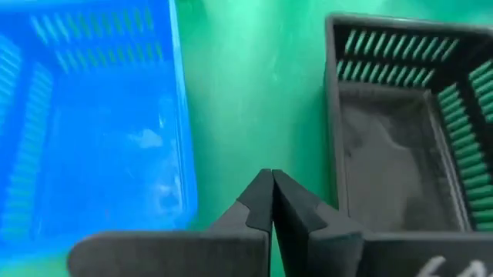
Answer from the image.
is the blue basket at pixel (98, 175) on the gripper's right side
no

Looking down the gripper's axis, how far ahead of the tips is the blue basket?
about 0.04 meters

